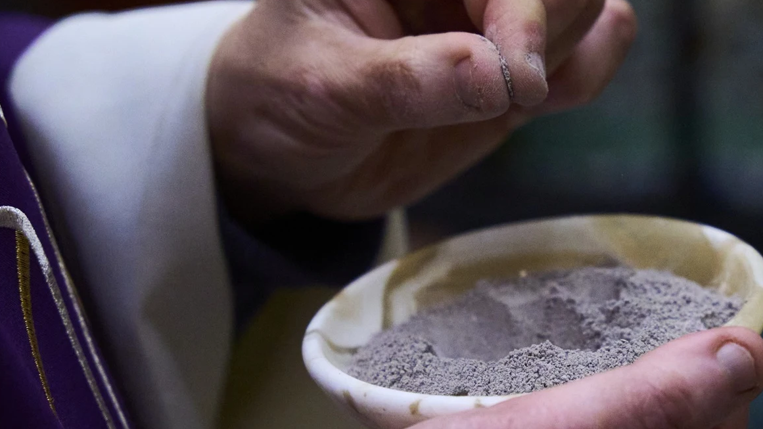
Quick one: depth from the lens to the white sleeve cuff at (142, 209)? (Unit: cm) 50.8 cm
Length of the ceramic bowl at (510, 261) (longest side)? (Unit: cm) 13.3 cm
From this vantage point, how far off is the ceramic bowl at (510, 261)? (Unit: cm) 49.0 cm
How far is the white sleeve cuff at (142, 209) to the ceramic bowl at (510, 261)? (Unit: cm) 11.8 cm
